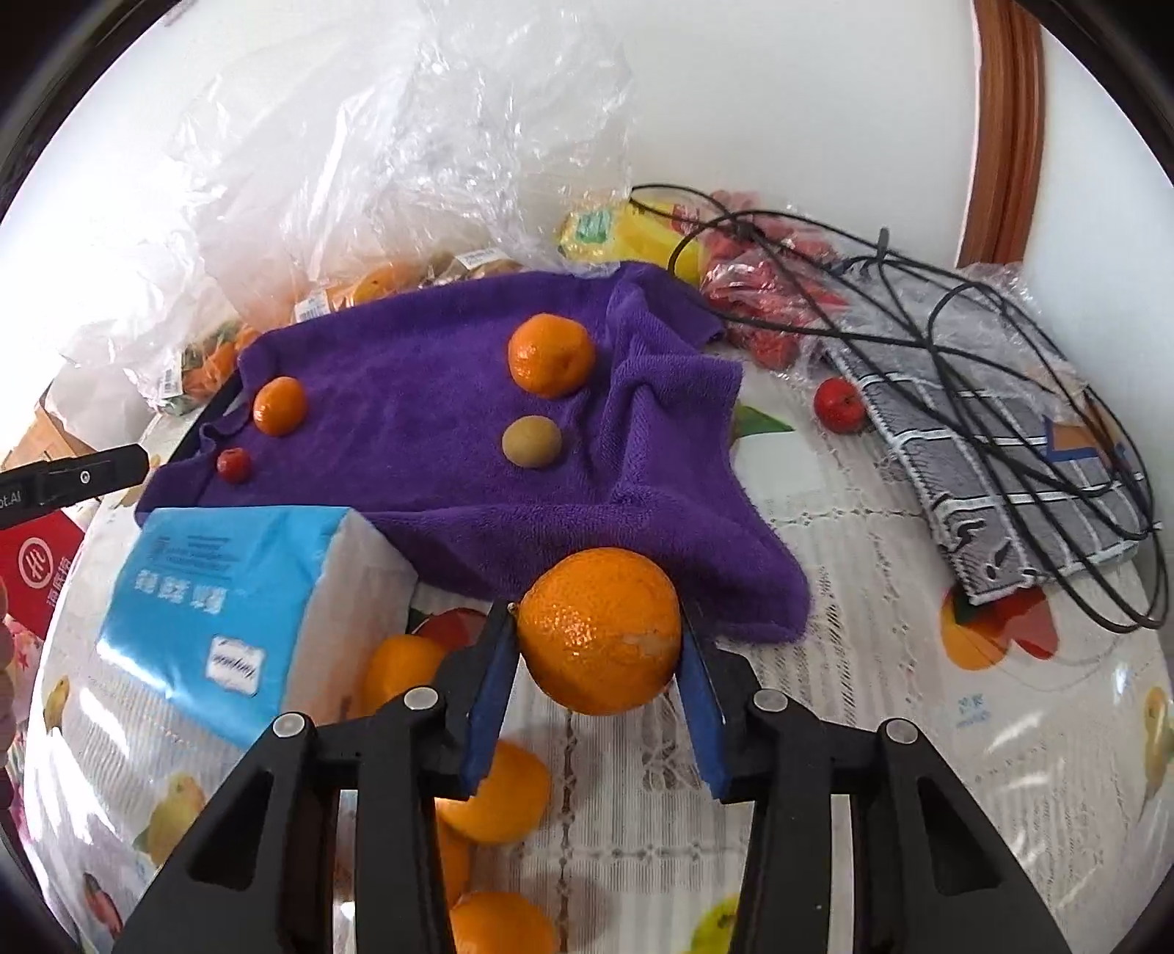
(1) Which horizontal direction in the image must a gripper holding the red fruit located at (841, 412) go to deliver it to the orange located at (601, 617), right or left?
Solution: Left.
(2) If the photo is rotated 90 degrees clockwise, which ends up farther right: the red fruit located at (841, 412) or the orange located at (601, 617)?
Solution: The red fruit.
(3) To crop this photo so the red fruit located at (841, 412) is cut out but the orange located at (601, 617) stays in, which side should be trimmed: right or left?
Solution: Right.
